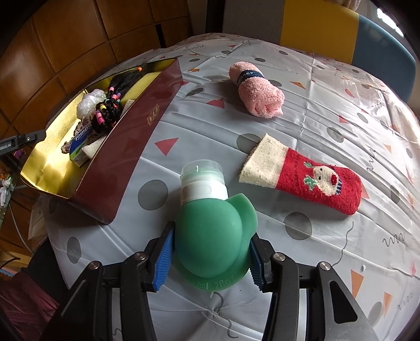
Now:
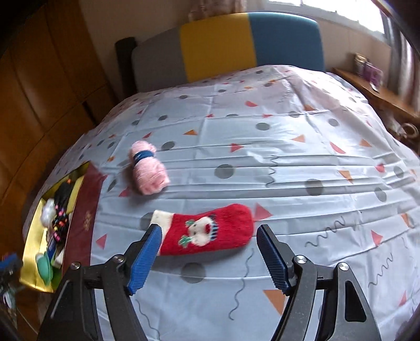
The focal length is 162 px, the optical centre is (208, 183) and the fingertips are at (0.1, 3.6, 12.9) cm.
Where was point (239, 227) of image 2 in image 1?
[355, 192]
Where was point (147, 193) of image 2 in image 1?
[253, 113]
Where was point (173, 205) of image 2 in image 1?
[285, 139]
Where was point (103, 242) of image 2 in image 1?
[169, 147]
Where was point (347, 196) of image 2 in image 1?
[408, 218]
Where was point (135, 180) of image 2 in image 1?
[244, 93]
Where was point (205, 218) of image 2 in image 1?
[328, 168]
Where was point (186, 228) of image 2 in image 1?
[308, 169]
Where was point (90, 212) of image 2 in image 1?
[159, 108]
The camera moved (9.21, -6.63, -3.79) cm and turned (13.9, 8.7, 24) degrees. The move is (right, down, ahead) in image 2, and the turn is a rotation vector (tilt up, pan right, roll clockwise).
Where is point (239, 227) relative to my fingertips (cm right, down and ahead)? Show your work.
In image 1: (355, 192)
Lens distortion: too large to triangulate
Depth by eye: about 17.2 cm
Right of the camera: about 3.3 cm
Down from the camera: about 4.9 cm
From the fingertips = (right, down, depth) - fingertips = (3.3, 4.9, 17.2) - (0.1, 3.6, 12.9) = (3.2, 1.3, 4.3) cm
Would the fingertips close on that exact spot? no
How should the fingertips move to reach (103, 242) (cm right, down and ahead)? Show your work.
In image 1: (169, 147)
Lens distortion: too large to triangulate
Depth by eye: about 20.3 cm
Right of the camera: about -16.5 cm
Down from the camera: about 9.3 cm
From the fingertips = (right, down, depth) - fingertips = (-16.5, 9.3, 20.3) - (0.1, 3.6, 12.9) = (-16.6, 5.7, 7.4) cm
Would the fingertips close on that exact spot? no
